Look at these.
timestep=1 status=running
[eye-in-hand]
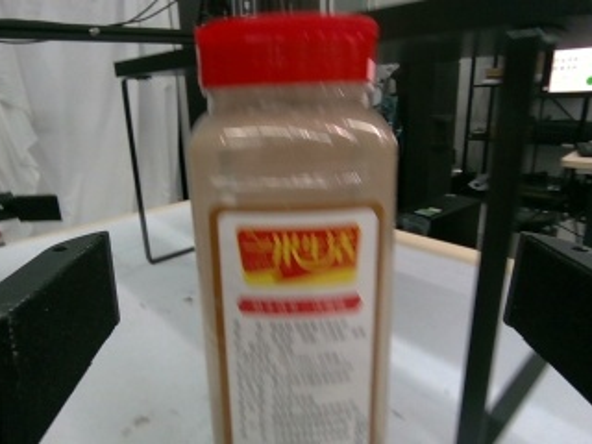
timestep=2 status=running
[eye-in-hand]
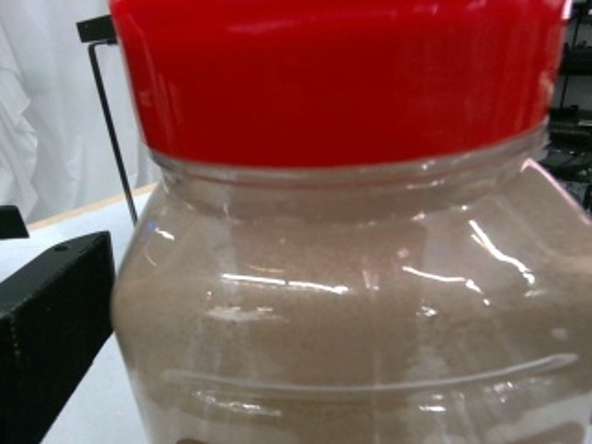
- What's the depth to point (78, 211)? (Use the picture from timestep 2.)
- 0.527 m.
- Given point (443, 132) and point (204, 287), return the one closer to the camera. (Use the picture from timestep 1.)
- Point (204, 287).
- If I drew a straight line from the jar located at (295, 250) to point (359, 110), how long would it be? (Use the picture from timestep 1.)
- 0.050 m.
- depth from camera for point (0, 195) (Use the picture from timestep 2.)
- 1.433 m.
